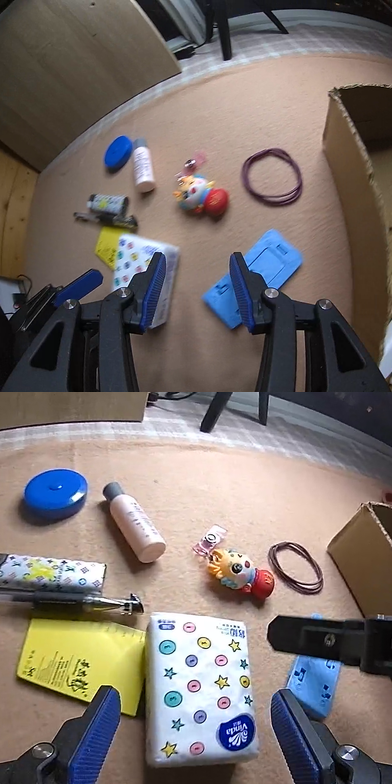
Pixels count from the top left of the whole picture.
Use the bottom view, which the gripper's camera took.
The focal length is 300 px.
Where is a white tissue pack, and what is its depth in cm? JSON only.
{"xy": [202, 689], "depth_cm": 13.7}
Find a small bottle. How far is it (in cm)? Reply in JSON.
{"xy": [134, 525], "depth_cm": 18.8}
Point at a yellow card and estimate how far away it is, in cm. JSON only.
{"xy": [78, 660], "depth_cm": 15.2}
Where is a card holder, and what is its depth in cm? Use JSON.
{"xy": [311, 685], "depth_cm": 18.2}
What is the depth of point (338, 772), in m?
0.07
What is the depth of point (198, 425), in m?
0.33
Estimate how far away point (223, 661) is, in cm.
14.7
